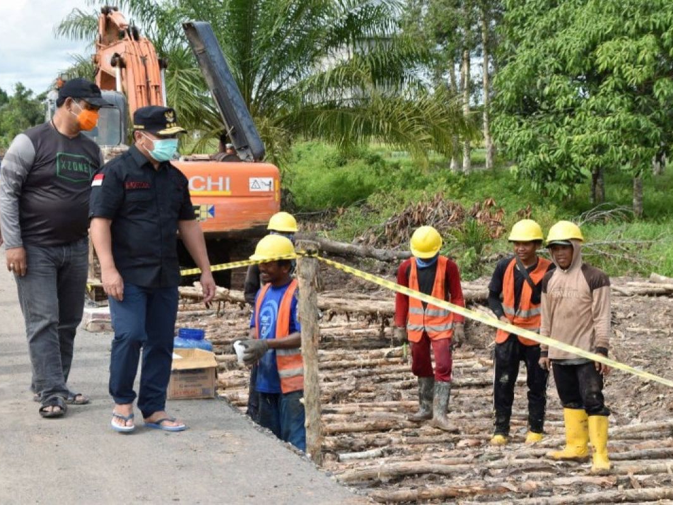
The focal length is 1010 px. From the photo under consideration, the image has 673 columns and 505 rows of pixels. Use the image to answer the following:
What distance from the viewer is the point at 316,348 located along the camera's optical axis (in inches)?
250

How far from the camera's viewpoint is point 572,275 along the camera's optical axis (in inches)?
267

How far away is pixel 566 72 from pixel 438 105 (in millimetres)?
2720

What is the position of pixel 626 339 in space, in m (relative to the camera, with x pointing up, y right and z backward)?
(-0.88, 2.93, -10.28)

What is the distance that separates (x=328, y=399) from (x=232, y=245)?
20.3 feet

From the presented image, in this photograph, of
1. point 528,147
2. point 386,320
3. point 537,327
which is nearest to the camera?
point 537,327

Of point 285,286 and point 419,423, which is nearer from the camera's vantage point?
point 285,286

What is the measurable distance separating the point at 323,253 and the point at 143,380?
10178 mm

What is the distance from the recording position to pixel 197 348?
7.64 meters

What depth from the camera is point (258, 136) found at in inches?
574

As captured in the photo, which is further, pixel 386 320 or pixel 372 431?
pixel 386 320

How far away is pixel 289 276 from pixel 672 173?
2643cm

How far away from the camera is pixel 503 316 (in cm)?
767

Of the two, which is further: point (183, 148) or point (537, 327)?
point (183, 148)

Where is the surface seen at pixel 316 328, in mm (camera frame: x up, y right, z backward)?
(-480, -123, -6398)

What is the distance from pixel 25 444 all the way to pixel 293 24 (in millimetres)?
16613

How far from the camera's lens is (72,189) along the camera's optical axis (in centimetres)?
655

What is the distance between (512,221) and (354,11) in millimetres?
6509

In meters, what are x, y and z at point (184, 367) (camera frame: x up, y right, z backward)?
(-0.81, -1.07, -7.13)

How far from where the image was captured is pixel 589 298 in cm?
669

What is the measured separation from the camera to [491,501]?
5.92 meters

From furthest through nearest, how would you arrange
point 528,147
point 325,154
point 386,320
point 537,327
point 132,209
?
point 325,154
point 528,147
point 386,320
point 537,327
point 132,209

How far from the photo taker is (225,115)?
14.3 m
